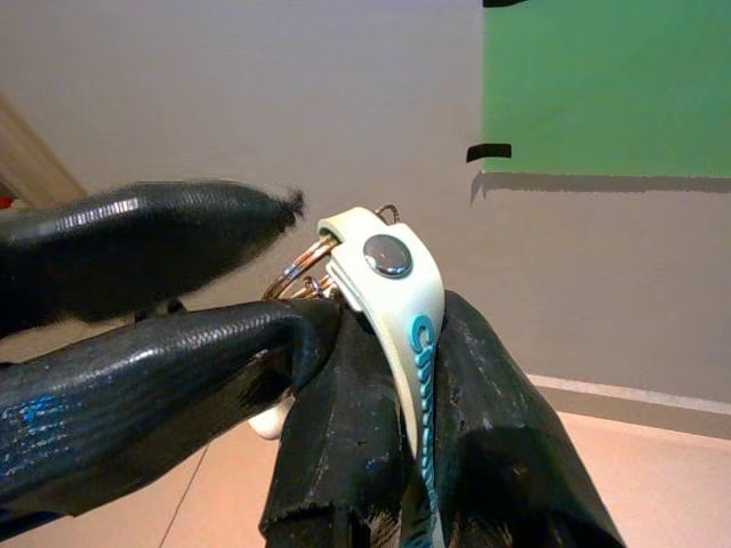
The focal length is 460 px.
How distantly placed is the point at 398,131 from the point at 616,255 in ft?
0.964

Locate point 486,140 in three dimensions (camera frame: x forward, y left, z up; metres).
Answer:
(0.465, -0.125, 0.131)

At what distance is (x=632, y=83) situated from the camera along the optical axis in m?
0.379

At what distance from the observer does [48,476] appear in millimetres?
56

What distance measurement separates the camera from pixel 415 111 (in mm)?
466

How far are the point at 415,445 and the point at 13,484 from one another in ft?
0.168

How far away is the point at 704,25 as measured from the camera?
1.095ft

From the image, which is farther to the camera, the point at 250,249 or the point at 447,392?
the point at 250,249

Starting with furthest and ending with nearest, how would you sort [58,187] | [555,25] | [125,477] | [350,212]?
[58,187] > [555,25] > [350,212] > [125,477]

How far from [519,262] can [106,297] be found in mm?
568

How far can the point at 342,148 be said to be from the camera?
53.6 cm

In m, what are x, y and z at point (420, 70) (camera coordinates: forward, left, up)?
(0.430, -0.054, 0.188)

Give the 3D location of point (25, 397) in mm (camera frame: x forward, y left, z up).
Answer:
(56, 42, -16)

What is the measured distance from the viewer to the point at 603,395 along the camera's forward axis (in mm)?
762

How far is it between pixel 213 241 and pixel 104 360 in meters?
0.030

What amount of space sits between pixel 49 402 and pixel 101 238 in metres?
0.028

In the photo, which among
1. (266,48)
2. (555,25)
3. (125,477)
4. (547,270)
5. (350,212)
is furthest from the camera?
(547,270)

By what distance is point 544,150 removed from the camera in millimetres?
453

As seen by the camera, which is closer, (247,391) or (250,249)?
(247,391)

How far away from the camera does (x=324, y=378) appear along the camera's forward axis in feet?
0.212

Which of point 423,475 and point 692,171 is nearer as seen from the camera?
point 423,475

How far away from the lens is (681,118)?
0.389 meters
